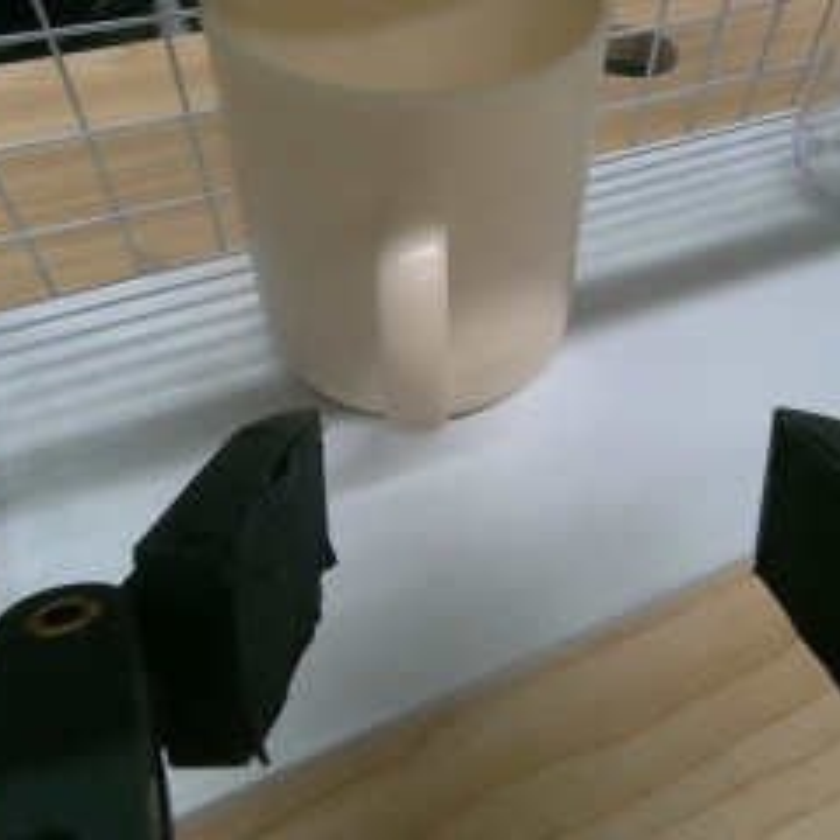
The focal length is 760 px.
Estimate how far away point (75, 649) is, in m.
0.061
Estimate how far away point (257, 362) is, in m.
0.209
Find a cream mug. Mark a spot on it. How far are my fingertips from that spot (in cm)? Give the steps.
Where the fingertips would meet: at (534, 470), depth ≈ 11.4 cm
Cream mug: at (407, 194), depth ≈ 13.0 cm
Forward = object depth - fingertip depth = 13.0 - 11.4 = 1.6 cm
Right of the fingertips ≈ -2.0 cm
Down from the fingertips ≈ -4.6 cm
Distance = √(forward² + right² + down²) = √(1.6² + (-2.0)² + (-4.6)²) = 5.3 cm
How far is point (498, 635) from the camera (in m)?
0.166
